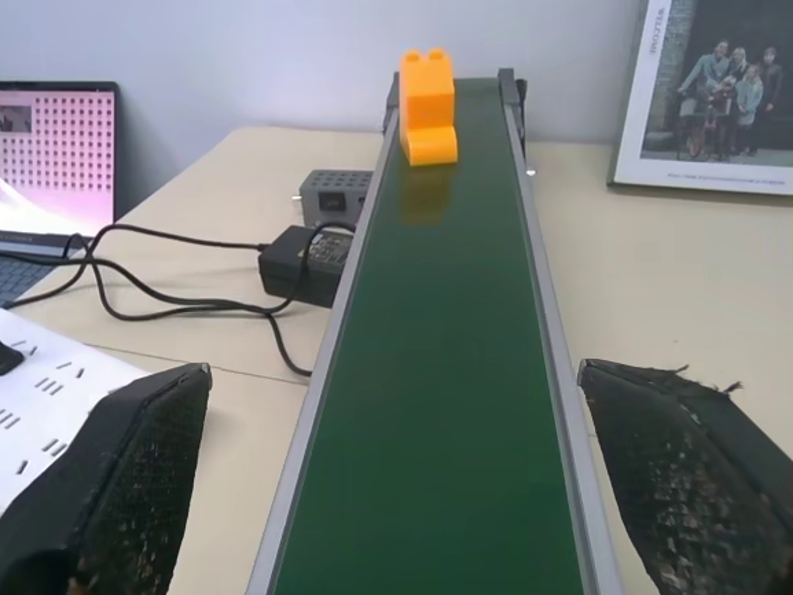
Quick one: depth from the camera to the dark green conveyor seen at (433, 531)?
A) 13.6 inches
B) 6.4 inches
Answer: B)
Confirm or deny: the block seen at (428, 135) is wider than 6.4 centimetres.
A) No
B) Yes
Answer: A)
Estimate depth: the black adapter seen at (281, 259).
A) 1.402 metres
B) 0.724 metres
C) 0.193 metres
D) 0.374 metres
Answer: D)
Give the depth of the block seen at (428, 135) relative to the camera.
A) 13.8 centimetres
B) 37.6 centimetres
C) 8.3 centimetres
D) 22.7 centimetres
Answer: B)
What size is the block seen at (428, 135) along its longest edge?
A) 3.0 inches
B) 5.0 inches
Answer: A)
